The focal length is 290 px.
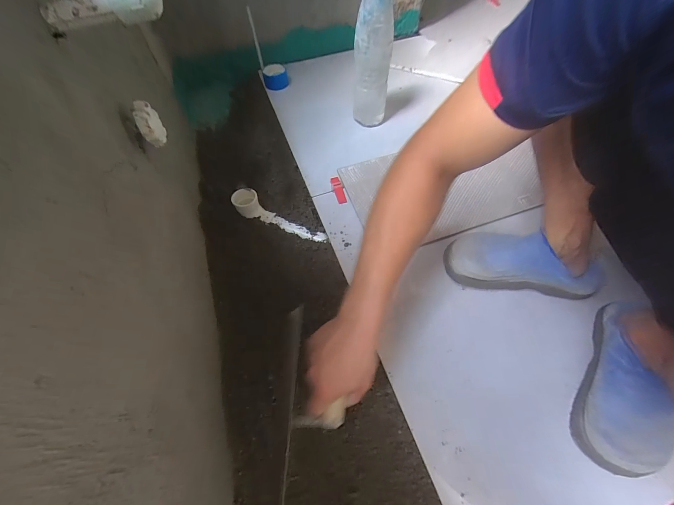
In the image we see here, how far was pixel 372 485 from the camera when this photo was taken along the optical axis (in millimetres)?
414

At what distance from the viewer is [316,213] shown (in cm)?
67.6

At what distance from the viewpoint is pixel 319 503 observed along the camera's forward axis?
0.405 metres

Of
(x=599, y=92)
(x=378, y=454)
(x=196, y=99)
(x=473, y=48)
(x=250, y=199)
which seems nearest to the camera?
(x=599, y=92)

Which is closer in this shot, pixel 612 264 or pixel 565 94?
pixel 565 94

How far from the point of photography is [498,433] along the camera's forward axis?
1.438 ft

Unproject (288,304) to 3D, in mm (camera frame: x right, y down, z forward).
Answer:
(-94, 100, 557)

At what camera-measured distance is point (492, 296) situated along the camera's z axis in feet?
1.822

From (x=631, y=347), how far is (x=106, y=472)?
0.627 m

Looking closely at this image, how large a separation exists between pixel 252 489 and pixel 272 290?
12.23 inches

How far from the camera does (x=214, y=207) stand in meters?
0.656

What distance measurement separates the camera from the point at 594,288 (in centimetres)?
51.0

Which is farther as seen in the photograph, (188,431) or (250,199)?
(250,199)

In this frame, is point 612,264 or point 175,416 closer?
point 175,416

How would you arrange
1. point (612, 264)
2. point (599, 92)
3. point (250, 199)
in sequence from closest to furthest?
1. point (599, 92)
2. point (612, 264)
3. point (250, 199)

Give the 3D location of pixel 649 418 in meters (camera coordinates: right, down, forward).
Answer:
(0.425, 0.226, 0.390)

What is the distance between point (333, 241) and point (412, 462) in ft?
1.331

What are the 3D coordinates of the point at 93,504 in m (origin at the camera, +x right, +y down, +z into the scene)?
(-0.154, 0.160, 0.182)

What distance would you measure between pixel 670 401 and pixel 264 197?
2.521 feet

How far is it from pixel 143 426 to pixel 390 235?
0.311 metres

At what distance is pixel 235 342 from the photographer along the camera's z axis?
508mm

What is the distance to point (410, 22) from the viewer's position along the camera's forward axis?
1069 millimetres

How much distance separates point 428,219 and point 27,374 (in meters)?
0.368
